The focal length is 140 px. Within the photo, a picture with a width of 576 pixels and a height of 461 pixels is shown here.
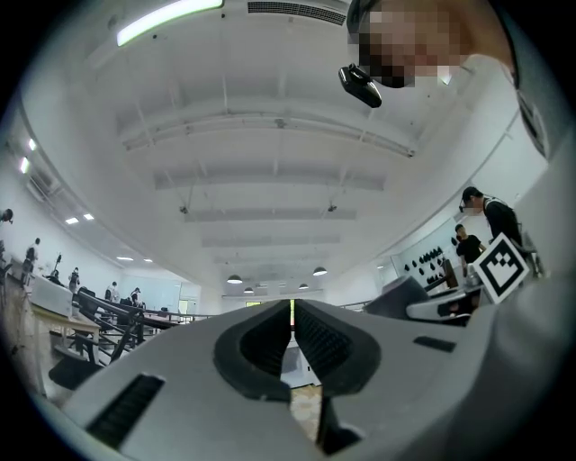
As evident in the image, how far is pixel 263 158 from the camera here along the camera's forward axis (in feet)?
7.99

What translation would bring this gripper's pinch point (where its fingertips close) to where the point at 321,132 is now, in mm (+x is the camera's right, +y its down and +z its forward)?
(506, -1636, 1789)

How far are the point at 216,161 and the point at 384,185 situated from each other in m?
4.20

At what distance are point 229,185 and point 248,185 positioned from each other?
1.503 feet

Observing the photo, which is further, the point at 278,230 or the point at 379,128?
the point at 278,230

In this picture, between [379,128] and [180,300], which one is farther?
[180,300]

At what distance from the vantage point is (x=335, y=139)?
2.15m

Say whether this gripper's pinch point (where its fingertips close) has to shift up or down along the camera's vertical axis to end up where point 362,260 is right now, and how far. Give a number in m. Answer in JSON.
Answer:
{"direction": "down", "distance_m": 0.988}

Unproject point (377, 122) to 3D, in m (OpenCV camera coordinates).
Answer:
(1.500, -1.860, 1.719)

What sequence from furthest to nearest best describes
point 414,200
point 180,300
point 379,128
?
point 180,300
point 414,200
point 379,128

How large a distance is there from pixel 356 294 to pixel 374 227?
2874 mm

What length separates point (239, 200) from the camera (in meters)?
3.35

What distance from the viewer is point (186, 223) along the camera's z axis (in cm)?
378.6

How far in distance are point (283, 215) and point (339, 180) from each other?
6.215ft

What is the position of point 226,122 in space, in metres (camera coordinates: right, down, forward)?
(-0.961, -1.636, 1.618)

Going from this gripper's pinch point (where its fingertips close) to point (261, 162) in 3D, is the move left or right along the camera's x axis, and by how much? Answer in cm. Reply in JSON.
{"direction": "left", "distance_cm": 57.4}

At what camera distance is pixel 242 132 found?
1.92 metres

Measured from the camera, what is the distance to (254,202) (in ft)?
11.37

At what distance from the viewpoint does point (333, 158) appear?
8.272 ft

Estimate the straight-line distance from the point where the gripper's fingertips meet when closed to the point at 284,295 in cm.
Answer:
737.1

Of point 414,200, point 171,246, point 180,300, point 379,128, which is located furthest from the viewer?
point 180,300

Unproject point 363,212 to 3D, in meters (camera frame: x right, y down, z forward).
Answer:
(2.460, -0.612, 4.232)

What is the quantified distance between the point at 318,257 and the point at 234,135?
589.9 cm

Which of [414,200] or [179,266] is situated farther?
[179,266]

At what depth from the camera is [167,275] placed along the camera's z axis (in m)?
4.28

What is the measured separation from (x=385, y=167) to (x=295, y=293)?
6.68 metres

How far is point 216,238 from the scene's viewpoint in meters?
4.66
